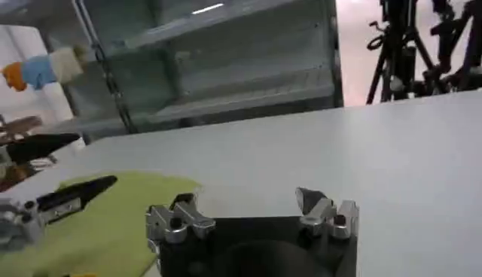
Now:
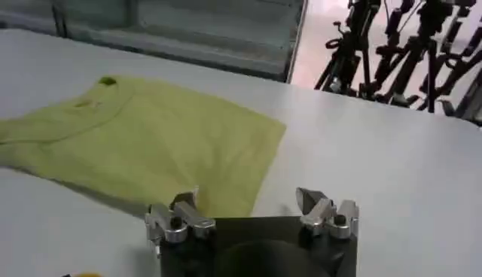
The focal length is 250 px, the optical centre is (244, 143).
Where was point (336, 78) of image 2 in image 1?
[392, 76]
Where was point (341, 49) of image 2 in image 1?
[388, 46]
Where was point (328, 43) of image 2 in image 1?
[370, 44]
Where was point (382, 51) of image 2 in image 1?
[438, 30]
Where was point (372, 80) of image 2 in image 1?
[435, 64]
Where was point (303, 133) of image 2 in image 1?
[413, 159]
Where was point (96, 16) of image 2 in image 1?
[150, 101]
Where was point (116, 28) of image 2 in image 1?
[168, 105]
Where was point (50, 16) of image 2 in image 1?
[117, 115]
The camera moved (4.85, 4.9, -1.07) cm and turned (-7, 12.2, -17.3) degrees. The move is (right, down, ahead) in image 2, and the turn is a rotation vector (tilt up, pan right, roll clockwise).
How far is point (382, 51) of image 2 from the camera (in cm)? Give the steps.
Match in image 1: (438, 30)
Lens distortion: small
With the camera's turn undone = (438, 30) rotated by (7, -12.2, 17.3) degrees = (396, 61)
Shift in x = 396 - 382 = 14 px
Pixels from centre = 396 - 244 = 152 px
Depth = (focal length * move right - pixels from centre * move ahead) / shift = (250 * 4.85 - 152 * (-1.07)) / 14 = (1212.5 - (-162.64)) / 14 = 1375.14 / 14 = 98.2 cm
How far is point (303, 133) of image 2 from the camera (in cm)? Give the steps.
Match in image 1: (413, 159)
Lens distortion: small
With the camera's turn undone = (413, 159) rotated by (7, -12.2, 17.3) degrees = (337, 165)
Shift in x = 337 - 303 = 34 px
Pixels from centre = 337 - 244 = 93 px
Depth = (focal length * move right - pixels from centre * move ahead) / shift = (250 * 4.85 - 93 * (-1.07)) / 34 = (1212.5 - (-99.51)) / 34 = 1312.01 / 34 = 38.6 cm
